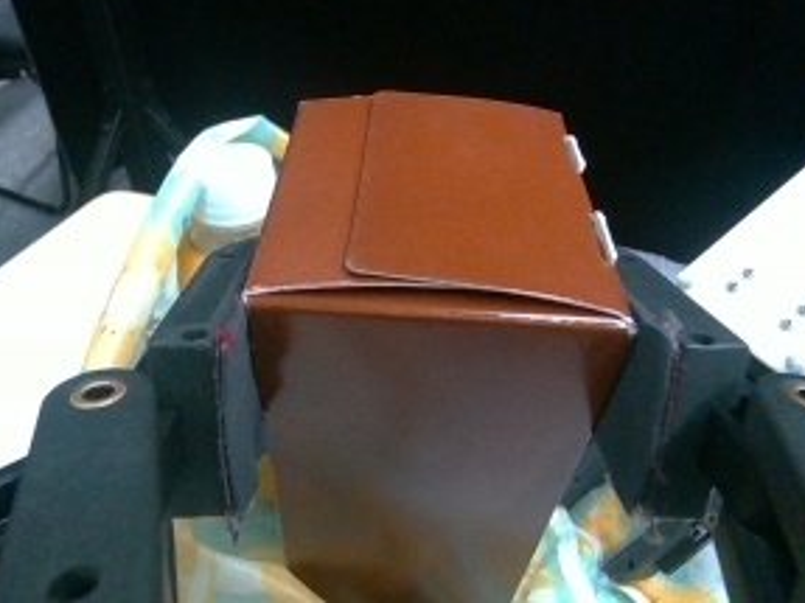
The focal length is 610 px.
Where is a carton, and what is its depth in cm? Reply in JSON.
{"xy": [441, 326], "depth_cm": 8.0}
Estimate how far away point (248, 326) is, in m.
0.082
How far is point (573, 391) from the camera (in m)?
0.085
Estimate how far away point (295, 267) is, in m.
0.084
